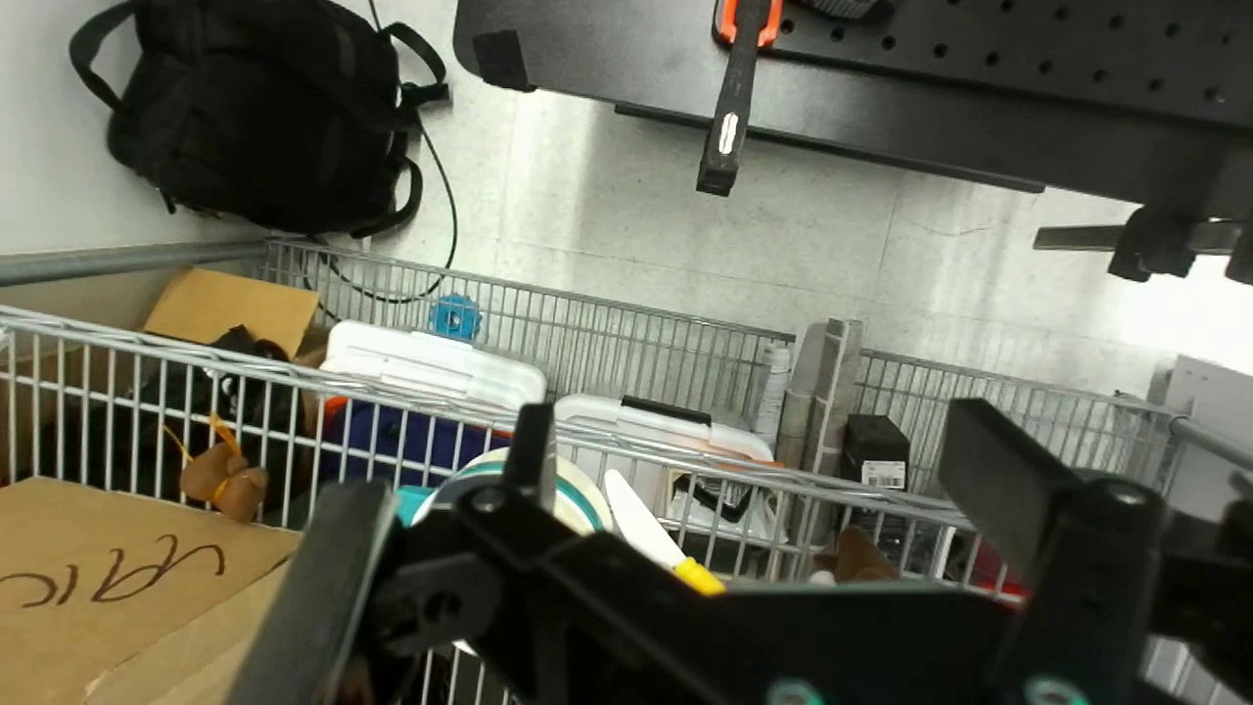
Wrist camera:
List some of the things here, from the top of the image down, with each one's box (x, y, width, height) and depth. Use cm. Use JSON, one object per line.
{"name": "black backpack", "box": [70, 0, 378, 237], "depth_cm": 93.6}
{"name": "orange black clamp", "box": [697, 0, 86, 196], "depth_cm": 35.0}
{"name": "blue plastic object", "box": [429, 295, 54, 47], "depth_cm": 120.7}
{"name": "white plastic container", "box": [321, 321, 225, 89], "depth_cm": 94.1}
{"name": "white plastic container", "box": [555, 395, 217, 131], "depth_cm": 90.7}
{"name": "small black box", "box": [840, 415, 69, 76], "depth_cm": 93.1}
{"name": "brown plush toy", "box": [180, 442, 88, 80], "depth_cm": 49.8}
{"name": "cardboard box", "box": [0, 478, 300, 226], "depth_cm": 41.5}
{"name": "brown plush toy", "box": [814, 525, 86, 59], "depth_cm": 44.0}

